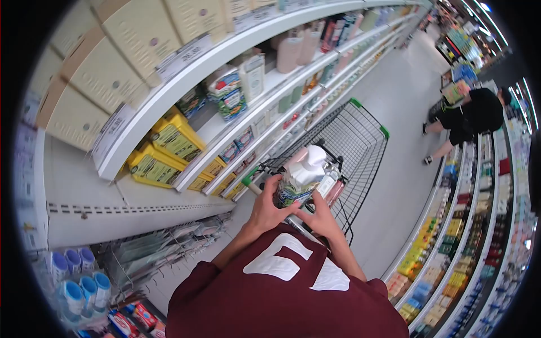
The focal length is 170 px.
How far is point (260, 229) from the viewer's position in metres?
0.386

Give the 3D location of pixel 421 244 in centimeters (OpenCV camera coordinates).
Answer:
(155.9, 78.5, 128.1)

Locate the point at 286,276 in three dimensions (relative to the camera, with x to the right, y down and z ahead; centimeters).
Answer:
(1.4, 17.7, 25.6)

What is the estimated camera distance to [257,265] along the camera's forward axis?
0.896ft

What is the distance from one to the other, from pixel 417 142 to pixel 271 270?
2.696 m

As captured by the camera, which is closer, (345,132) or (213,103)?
(213,103)

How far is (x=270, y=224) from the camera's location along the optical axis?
15.21 inches

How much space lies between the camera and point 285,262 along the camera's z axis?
0.289 m

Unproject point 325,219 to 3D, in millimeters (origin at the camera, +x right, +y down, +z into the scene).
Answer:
(114, 114, 401)

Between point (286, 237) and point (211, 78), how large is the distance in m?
0.415

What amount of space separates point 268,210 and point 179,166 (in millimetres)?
288

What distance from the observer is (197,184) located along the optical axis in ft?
2.241

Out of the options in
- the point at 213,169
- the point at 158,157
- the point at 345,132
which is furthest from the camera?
the point at 345,132

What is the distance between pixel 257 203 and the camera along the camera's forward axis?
15.58 inches

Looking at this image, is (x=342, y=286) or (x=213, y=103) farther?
(x=213, y=103)

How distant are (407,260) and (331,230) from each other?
67.64 inches

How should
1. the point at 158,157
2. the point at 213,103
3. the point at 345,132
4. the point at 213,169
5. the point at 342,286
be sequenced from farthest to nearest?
the point at 345,132 > the point at 213,169 > the point at 213,103 > the point at 158,157 > the point at 342,286

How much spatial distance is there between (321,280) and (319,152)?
0.799 feet

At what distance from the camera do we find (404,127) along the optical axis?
1934 millimetres

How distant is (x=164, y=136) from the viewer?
1.035 feet

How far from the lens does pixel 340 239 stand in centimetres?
39.2

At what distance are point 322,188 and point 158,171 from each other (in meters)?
0.846
